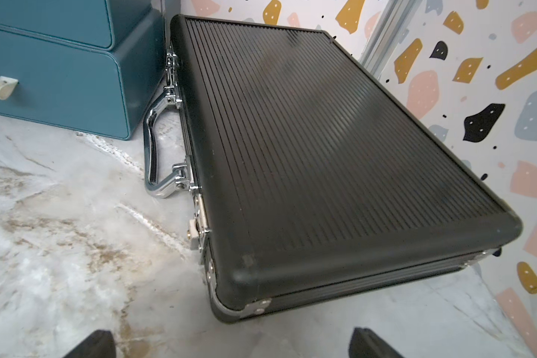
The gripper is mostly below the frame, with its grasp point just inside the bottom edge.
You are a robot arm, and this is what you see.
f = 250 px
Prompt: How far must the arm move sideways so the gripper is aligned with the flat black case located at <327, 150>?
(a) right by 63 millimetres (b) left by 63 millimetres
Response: (a)

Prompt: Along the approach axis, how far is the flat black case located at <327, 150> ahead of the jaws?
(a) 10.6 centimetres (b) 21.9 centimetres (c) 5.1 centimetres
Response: (a)

